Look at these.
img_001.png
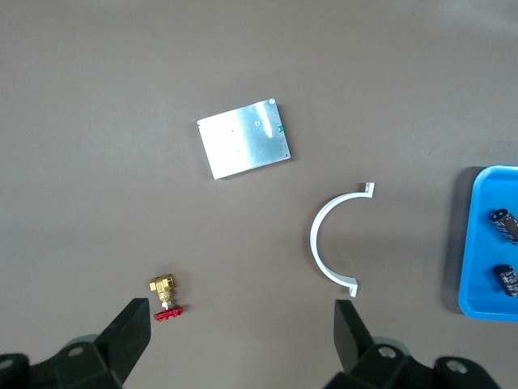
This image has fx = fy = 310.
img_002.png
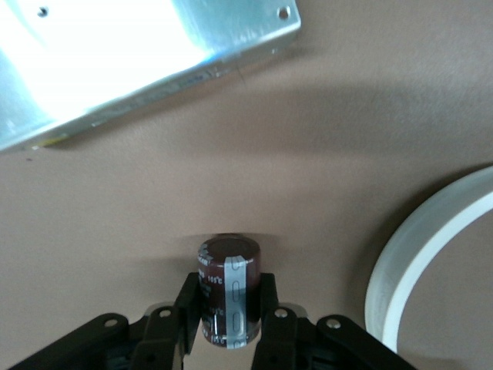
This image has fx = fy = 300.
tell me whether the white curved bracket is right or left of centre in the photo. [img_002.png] right
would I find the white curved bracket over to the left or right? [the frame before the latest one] right
